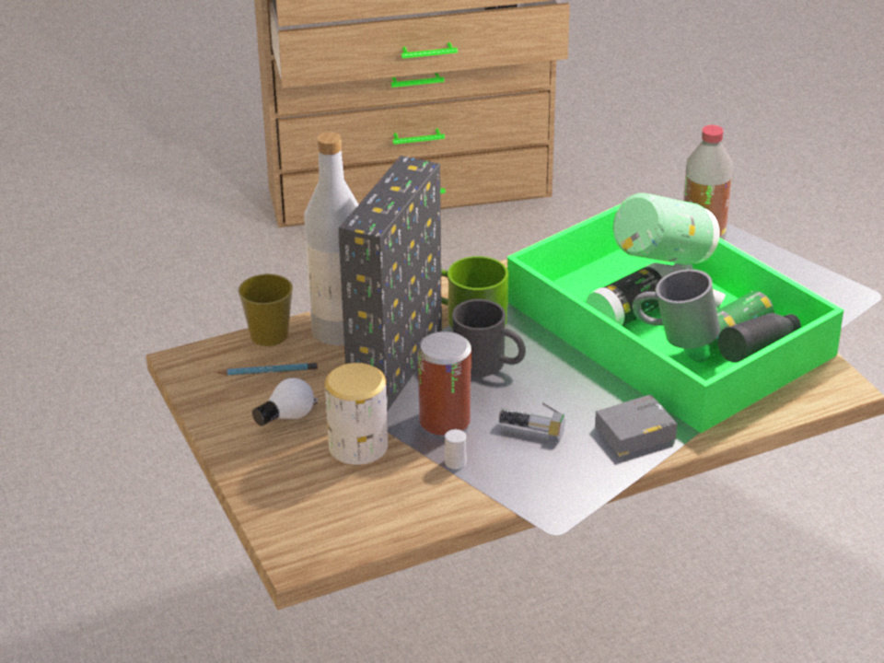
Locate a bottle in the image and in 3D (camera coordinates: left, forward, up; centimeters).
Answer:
(755,335), at (-40.5, 227.3, -0.5)

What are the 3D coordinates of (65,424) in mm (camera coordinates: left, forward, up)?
(701, 3280, -174)

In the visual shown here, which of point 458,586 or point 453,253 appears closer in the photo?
point 458,586

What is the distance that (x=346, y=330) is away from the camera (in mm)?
2219

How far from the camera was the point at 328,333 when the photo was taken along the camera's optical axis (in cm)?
238.7

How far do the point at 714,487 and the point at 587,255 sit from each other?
2.476 ft

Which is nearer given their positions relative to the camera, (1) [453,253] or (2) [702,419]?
(2) [702,419]

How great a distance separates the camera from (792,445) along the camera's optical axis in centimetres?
321.3

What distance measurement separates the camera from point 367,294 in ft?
7.12

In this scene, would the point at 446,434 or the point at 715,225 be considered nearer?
the point at 446,434

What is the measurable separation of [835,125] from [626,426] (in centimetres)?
217.7

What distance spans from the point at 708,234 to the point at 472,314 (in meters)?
0.34

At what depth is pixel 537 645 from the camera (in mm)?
2812

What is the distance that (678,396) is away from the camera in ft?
7.36

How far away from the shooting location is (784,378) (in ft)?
7.55

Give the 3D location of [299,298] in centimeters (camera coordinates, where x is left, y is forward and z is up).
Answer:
(29.2, 360.8, 6.7)

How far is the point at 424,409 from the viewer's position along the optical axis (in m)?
2.22

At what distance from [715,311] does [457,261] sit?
36.6cm
